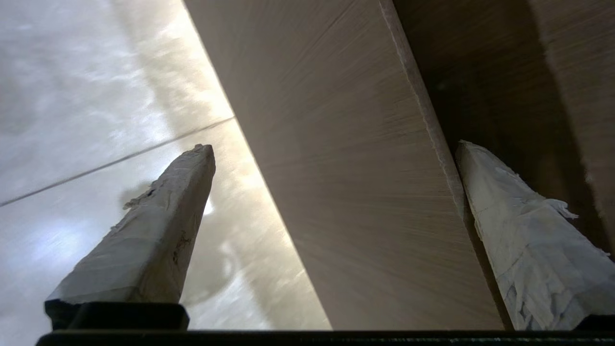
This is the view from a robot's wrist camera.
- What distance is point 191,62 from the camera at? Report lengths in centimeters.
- approx. 59.9 cm
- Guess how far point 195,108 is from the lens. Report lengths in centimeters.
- approx. 59.7 cm
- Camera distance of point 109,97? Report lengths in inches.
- approx. 21.3 in
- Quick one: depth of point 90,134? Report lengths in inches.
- approx. 20.7 in
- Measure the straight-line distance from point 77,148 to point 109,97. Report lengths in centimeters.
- approx. 10.3 cm
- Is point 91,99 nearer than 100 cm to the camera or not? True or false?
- true
